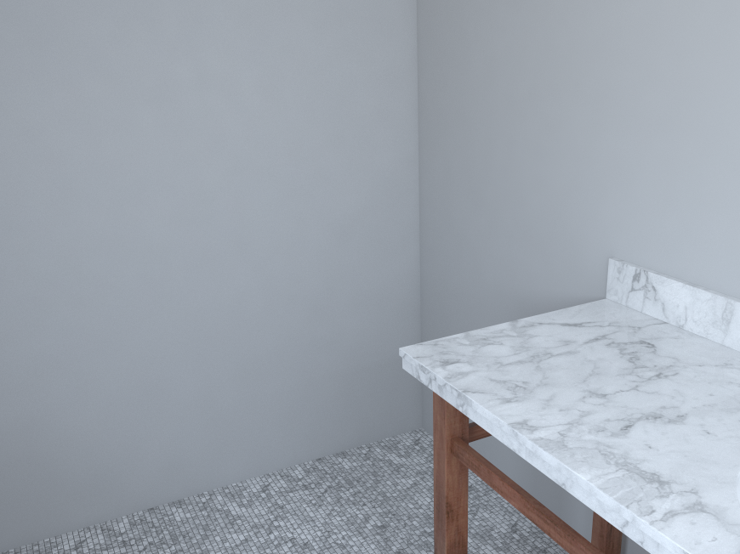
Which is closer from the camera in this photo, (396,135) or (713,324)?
(713,324)

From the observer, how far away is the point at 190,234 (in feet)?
8.00

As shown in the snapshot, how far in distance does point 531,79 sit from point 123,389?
5.24 feet

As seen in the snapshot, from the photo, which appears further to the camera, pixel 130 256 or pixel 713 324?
pixel 130 256

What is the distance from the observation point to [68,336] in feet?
7.71

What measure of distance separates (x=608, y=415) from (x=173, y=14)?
169cm

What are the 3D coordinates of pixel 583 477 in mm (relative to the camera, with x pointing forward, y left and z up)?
(1184, -340, -318)

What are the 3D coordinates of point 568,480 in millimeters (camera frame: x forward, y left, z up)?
(1225, -326, -334)

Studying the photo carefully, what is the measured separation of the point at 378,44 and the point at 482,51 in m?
0.42

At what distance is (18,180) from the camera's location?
217 cm

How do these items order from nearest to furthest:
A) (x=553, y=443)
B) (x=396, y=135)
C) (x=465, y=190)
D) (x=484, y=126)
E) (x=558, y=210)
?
1. (x=553, y=443)
2. (x=558, y=210)
3. (x=484, y=126)
4. (x=465, y=190)
5. (x=396, y=135)

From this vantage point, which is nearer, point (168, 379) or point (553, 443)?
point (553, 443)

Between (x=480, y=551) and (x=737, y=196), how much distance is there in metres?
1.35

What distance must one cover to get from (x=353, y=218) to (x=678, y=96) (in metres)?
1.28

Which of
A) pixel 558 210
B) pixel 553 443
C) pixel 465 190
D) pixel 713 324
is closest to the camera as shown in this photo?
pixel 553 443

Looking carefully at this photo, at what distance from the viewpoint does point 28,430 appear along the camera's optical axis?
237cm

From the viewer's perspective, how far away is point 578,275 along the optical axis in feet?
6.78

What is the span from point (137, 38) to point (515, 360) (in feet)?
4.76

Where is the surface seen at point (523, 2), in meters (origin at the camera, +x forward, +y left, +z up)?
(2.09, -0.42, 0.76)

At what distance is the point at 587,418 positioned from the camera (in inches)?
53.6

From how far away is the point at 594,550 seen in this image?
4.19 feet

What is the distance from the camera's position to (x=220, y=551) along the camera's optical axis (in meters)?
2.39

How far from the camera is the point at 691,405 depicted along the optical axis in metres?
1.39
